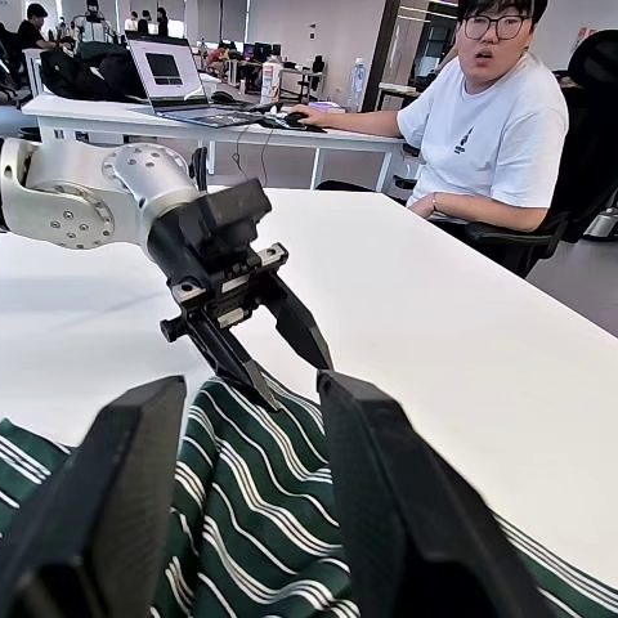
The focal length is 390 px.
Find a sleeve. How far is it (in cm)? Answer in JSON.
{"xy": [533, 138], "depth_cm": 89.6}
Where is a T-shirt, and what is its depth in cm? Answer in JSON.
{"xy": [491, 142], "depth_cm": 94.2}
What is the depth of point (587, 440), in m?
0.293
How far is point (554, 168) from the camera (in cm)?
91.1
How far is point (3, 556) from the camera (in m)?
0.051
